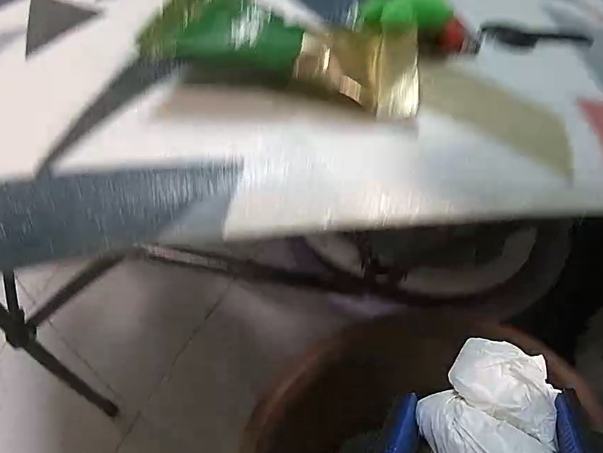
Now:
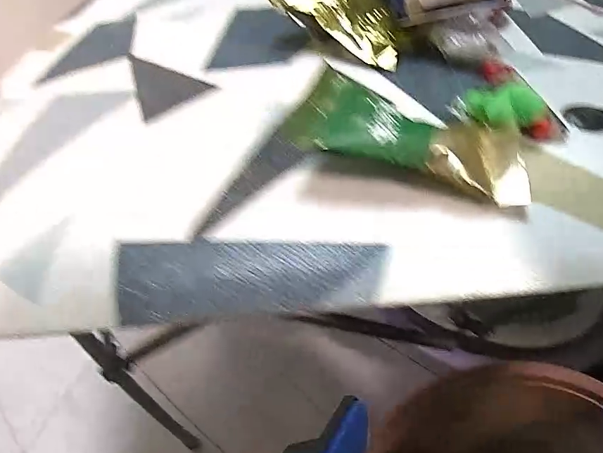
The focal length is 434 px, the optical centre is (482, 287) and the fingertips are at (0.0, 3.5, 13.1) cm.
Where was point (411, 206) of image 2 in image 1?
[277, 119]
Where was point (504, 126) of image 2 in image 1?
[399, 31]
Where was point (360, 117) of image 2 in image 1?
[222, 15]
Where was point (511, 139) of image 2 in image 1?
[407, 47]
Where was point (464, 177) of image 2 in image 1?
[337, 83]
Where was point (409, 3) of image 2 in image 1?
out of view
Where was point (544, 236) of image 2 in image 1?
[438, 155]
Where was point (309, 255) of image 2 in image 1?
[157, 180]
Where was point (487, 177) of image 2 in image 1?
[371, 85]
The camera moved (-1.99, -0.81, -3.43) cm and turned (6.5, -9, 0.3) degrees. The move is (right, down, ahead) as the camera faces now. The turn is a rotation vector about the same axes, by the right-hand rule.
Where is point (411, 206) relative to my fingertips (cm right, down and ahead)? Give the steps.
Match in image 1: (277, 119)
Lens distortion: too large to triangulate
Estimated depth ≈ 18.1 cm
Right of the camera = (x - centre x) * depth / focal length = (411 - 482) * 18.1 / 434 = -3.0 cm
Down from the camera = (y - centre y) * depth / focal length = (206 - 287) * 18.1 / 434 = -3.4 cm
Offset = (right, down, depth) - fingertips = (-3.0, -3.4, 18.1) - (0.0, 3.5, 13.1) = (-3.0, -6.9, 5.0) cm
If I closed now, would that point be between the fingertips? no
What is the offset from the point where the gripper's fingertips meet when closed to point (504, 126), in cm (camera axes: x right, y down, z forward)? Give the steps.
Match in image 1: (399, 31)
Lens distortion: too large to triangulate
Estimated depth ≈ 20.7 cm
Right of the camera ≈ 1.1 cm
Down from the camera ≈ -8.0 cm
Offset = (right, down, depth) - fingertips = (1.1, -8.0, 20.7) - (0.0, 3.5, 13.1) = (1.1, -11.5, 7.6) cm
If I closed now, would that point be between the fingertips? no
